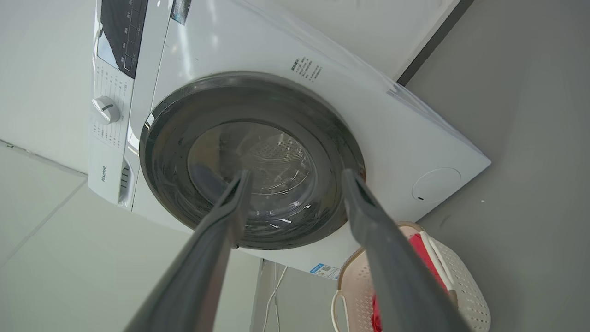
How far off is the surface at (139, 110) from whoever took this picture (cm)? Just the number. 45.2
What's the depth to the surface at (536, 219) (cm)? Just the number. 41.1
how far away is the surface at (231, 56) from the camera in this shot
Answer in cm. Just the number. 38.2
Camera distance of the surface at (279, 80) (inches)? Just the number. 14.8
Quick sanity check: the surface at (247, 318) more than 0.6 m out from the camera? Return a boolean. true
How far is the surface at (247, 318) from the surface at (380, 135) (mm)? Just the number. 1287
